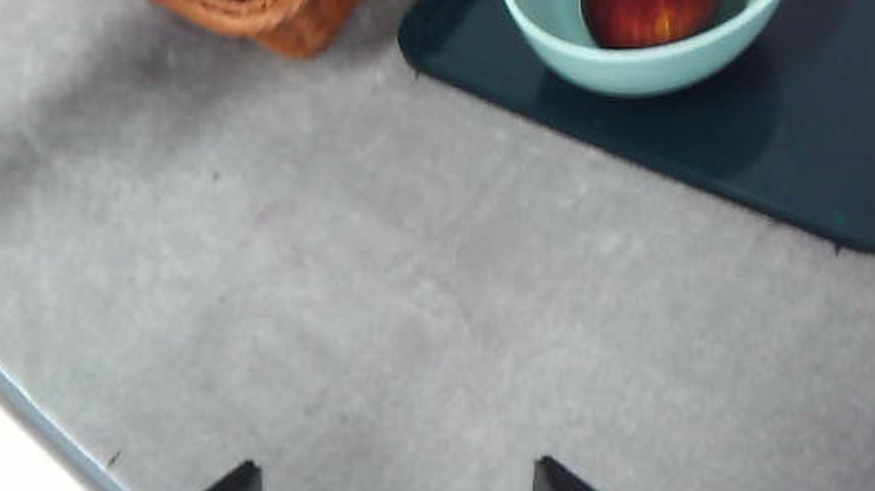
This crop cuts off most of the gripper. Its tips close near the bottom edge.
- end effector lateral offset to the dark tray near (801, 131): right: 0.170 m
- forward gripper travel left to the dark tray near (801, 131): 0.218 m
